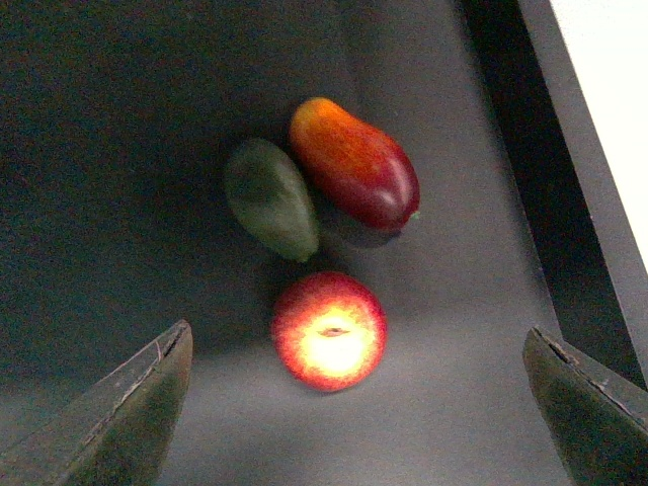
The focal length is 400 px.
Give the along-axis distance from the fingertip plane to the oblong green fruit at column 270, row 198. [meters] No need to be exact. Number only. 0.20
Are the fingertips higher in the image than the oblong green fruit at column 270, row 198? No
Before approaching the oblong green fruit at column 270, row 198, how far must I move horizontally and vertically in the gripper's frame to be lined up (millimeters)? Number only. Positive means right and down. (-47, 47)
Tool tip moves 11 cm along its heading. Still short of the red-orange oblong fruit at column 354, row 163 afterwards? Yes
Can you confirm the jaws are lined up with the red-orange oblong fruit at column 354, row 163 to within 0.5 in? No
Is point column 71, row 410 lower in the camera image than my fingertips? Yes
